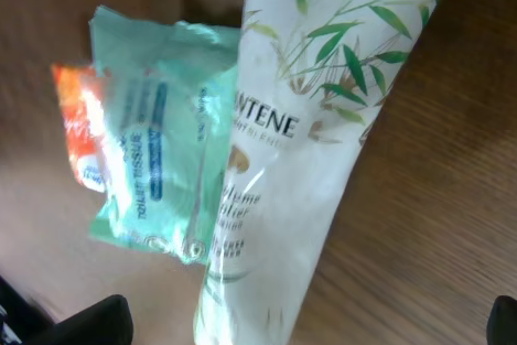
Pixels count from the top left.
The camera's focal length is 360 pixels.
<question>Pretend the robot grabs the packet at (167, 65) and brings it to the white Pantene conditioner tube. Does the gripper carry it left or right in the frame?</question>
<answer>right</answer>
<question>Depth from the camera, the white Pantene conditioner tube as reference: is the packet farther or closer?</question>
<answer>farther</answer>
